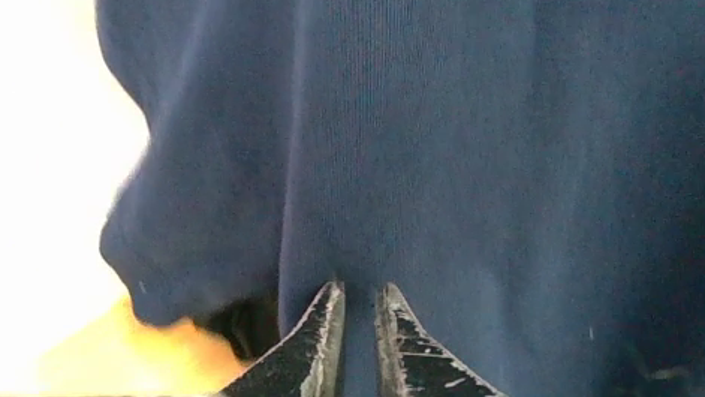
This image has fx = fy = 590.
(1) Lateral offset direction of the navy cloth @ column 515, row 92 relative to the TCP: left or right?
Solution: right
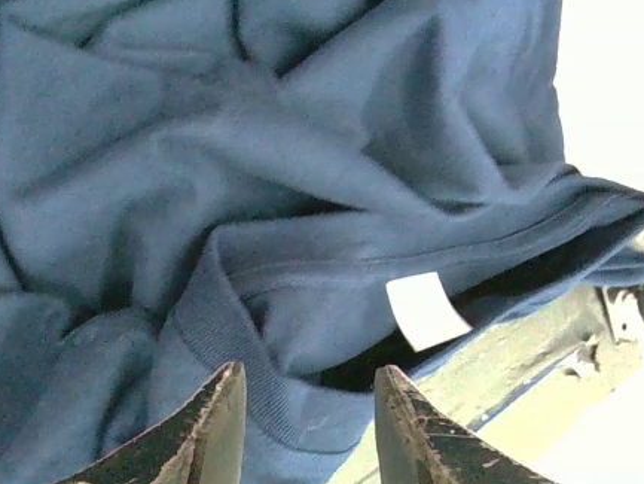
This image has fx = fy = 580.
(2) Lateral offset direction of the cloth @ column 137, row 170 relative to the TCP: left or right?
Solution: left
